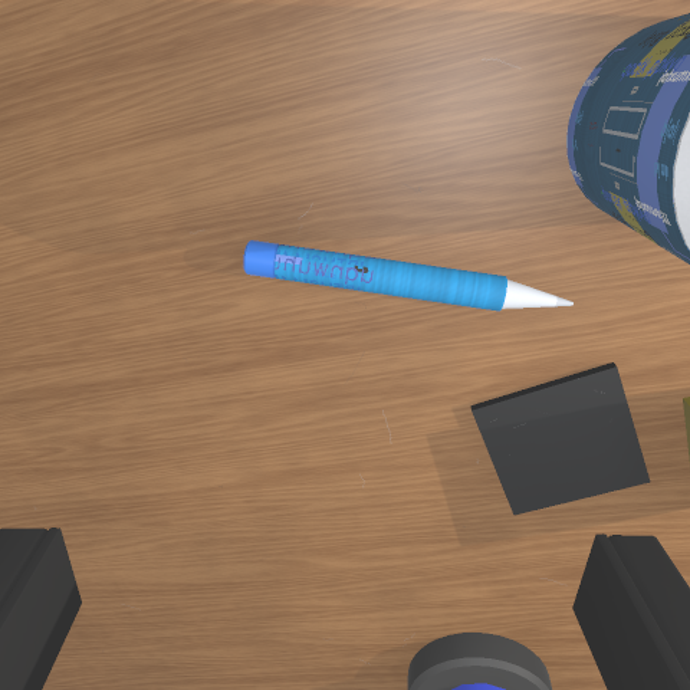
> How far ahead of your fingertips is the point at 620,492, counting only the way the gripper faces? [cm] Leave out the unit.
16.1
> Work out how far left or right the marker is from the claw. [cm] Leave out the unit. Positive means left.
-2.6
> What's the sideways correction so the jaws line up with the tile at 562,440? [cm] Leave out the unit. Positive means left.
-11.4
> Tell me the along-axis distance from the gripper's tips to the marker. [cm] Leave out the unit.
16.8
